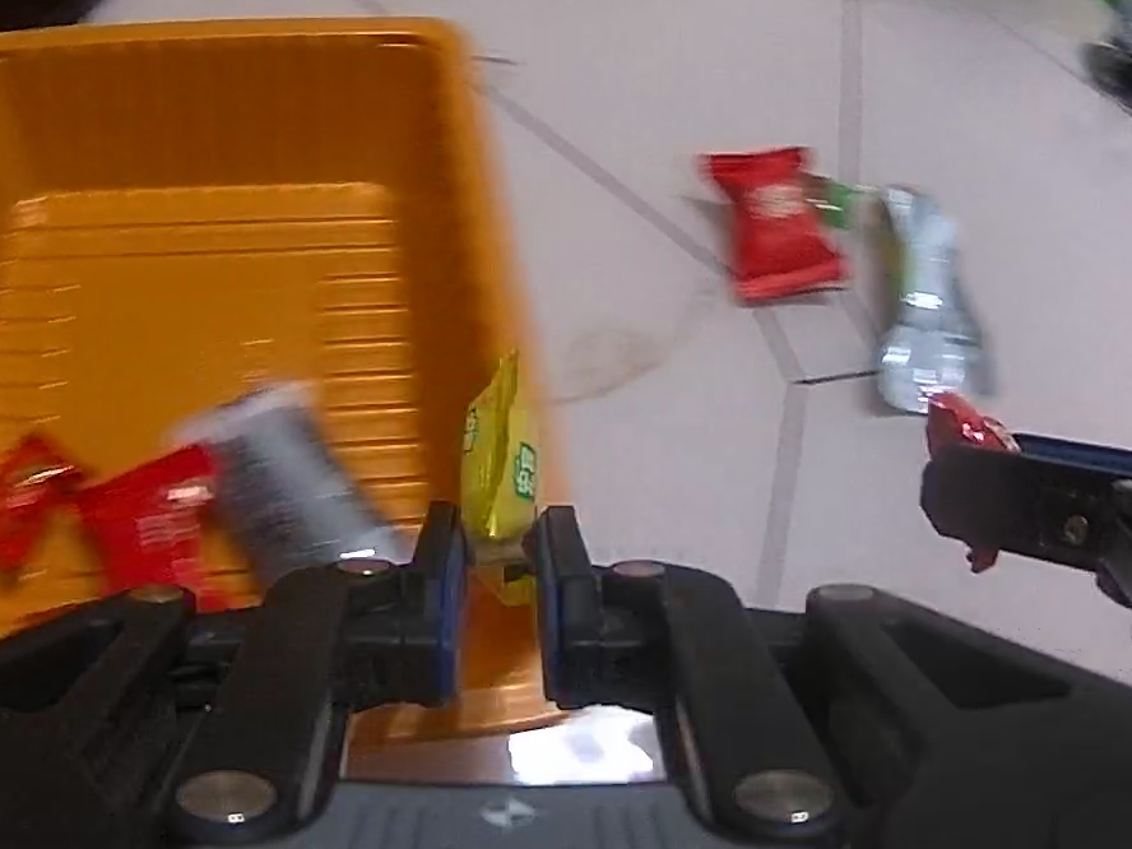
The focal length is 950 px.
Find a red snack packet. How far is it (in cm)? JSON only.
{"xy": [776, 227], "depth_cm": 38.4}
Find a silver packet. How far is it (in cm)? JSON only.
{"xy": [290, 482], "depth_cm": 27.7}
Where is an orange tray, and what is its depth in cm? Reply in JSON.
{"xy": [111, 151], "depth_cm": 36.8}
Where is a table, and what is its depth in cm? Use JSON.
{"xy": [658, 60], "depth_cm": 49.9}
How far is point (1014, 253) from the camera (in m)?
0.434
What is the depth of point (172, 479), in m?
0.266
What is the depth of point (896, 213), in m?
0.401
